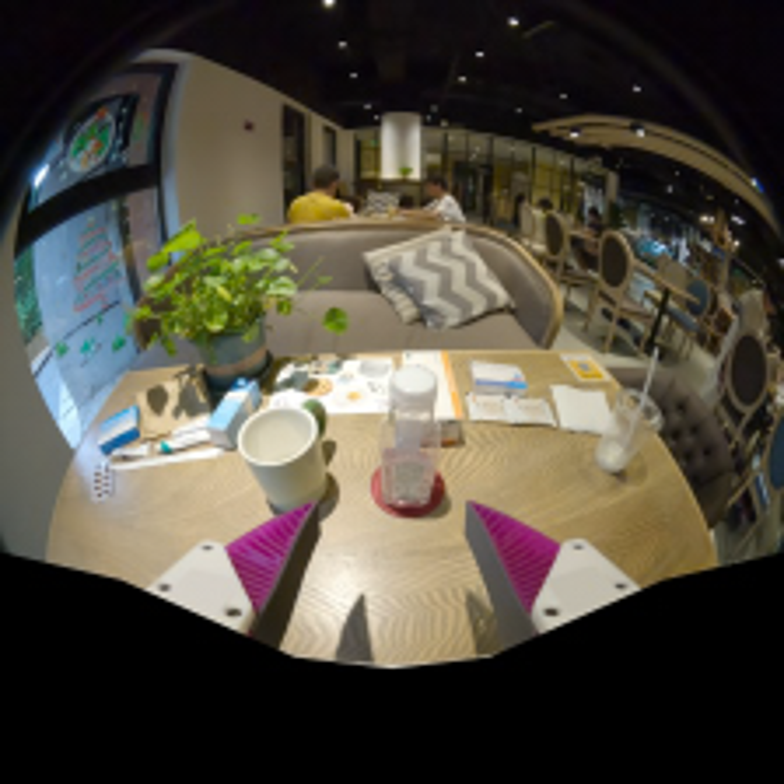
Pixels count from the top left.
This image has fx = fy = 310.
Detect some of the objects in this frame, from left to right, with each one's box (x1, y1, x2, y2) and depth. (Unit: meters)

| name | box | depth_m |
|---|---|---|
| potted green plant | [130, 214, 346, 388] | 0.379 |
| gray sofa | [136, 220, 564, 368] | 1.073 |
| blue and white box | [206, 378, 262, 448] | 0.400 |
| white cup | [238, 410, 326, 511] | 0.339 |
| clear plastic bottle | [382, 368, 441, 508] | 0.262 |
| gray chevron pillow | [388, 231, 514, 329] | 1.129 |
| wooden chair | [542, 214, 598, 298] | 2.215 |
| white napkin | [553, 385, 609, 434] | 0.458 |
| yellow card | [560, 354, 609, 382] | 0.569 |
| wooden chair | [584, 231, 654, 354] | 1.669 |
| glass with straw | [595, 350, 665, 472] | 0.306 |
| potted green plant | [609, 200, 626, 231] | 3.896 |

